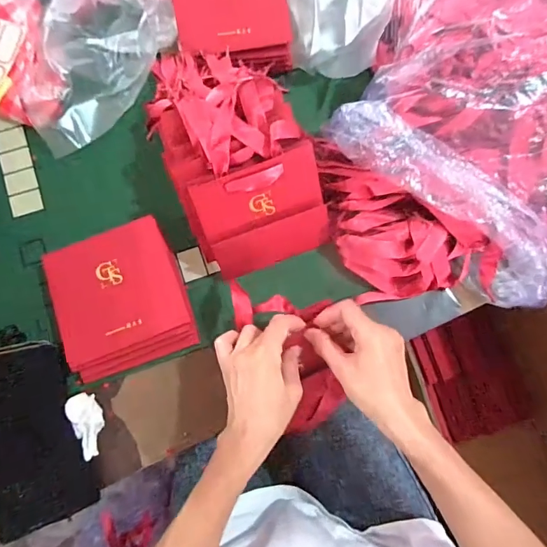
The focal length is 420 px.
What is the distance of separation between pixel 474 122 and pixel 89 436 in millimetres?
551

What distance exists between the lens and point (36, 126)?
1.699 ft

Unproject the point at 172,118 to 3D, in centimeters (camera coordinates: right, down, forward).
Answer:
(-10.8, -16.5, 44.3)

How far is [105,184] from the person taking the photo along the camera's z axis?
1.811 feet

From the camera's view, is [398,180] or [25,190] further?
[25,190]

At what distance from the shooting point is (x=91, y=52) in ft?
1.773

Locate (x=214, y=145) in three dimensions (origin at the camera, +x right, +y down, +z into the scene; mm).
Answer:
(-58, -125, 408)

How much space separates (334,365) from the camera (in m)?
0.407

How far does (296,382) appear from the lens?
0.408 metres

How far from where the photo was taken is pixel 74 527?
29.44 inches

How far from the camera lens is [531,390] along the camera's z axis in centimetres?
84.7

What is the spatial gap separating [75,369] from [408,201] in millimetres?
426

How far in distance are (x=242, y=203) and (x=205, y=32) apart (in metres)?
0.233

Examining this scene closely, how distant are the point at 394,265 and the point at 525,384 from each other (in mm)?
578

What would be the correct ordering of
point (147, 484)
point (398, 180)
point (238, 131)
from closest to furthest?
point (238, 131), point (398, 180), point (147, 484)

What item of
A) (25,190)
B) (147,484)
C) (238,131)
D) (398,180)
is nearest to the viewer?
(238,131)

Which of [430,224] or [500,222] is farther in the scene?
[430,224]

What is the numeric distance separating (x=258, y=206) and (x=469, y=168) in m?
0.224

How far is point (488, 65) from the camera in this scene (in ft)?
1.422

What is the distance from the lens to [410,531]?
19.50 inches

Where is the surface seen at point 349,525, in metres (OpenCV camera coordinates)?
(0.091, 0.301, 0.497)

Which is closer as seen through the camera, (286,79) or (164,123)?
(164,123)

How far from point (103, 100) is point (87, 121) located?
36 millimetres
